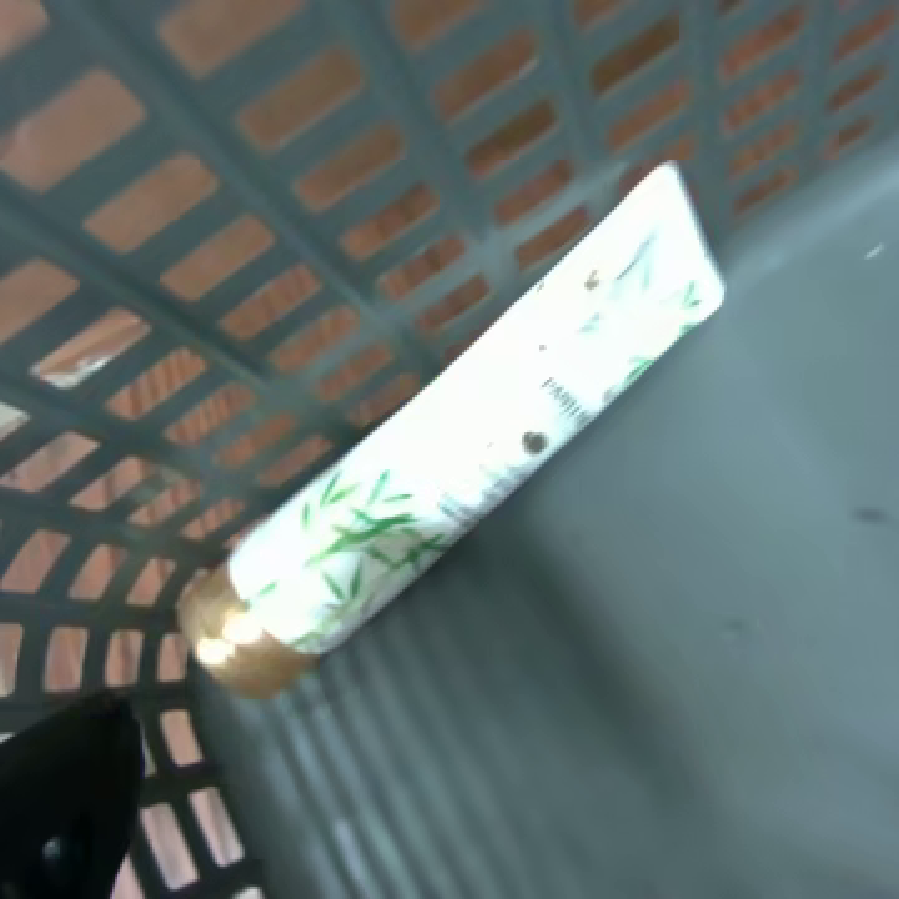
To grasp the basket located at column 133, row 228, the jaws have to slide left.
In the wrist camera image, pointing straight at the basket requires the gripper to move up.
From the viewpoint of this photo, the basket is 6.4in away.
